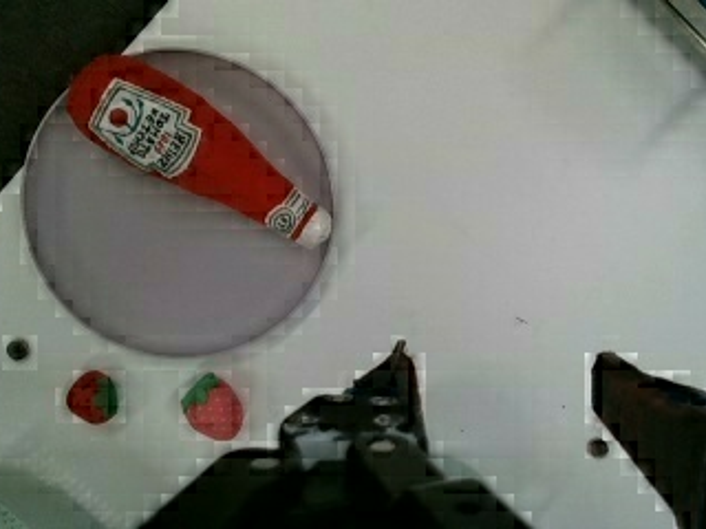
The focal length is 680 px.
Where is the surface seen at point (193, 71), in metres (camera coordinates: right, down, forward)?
(-0.129, -0.157, 0.562)

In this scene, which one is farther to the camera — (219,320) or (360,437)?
(219,320)

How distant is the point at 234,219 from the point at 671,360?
37.1 centimetres

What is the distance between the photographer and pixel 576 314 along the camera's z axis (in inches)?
21.95

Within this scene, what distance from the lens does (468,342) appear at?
56.0 cm

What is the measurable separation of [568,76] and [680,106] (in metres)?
0.10

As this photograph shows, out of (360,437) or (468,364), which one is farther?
(468,364)

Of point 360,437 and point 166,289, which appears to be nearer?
point 360,437

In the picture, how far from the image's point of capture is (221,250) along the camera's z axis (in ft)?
1.79

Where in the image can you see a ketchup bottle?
[193,155]

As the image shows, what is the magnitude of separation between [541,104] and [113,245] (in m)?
0.36

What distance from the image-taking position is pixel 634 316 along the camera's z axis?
55.7 centimetres

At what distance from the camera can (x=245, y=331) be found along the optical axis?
1.820 ft

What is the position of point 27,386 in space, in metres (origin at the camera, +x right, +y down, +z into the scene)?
(-0.259, 0.098, 0.562)

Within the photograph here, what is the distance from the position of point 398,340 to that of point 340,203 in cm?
12.1

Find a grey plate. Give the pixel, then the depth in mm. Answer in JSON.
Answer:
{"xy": [173, 274], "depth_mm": 546}

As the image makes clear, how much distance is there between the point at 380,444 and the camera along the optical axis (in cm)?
11.1

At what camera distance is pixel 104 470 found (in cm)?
56.9

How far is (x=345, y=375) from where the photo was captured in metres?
0.56
